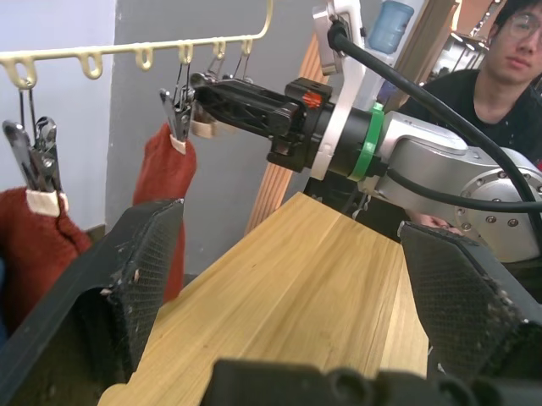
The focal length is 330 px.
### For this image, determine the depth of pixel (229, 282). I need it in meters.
Close to 0.437 meters.

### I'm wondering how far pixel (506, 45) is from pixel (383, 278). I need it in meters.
My estimate is 0.680 meters.

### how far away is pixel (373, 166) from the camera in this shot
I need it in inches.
The camera is 8.7 inches from pixel (373, 166).

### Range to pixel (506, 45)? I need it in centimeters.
Roughly 77.2 centimeters.

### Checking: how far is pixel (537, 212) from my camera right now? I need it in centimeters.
Close to 18.1 centimeters.

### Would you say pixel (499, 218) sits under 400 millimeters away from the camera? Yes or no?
yes

